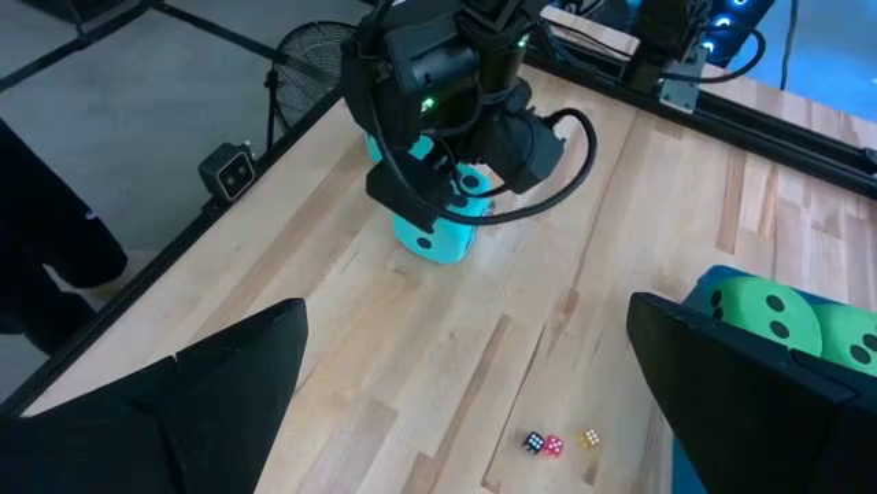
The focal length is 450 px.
gripper advance to level with the green die at x=757, y=303 = 25.9 cm
the green die at x=757, y=303 horizontal side vs hand = right
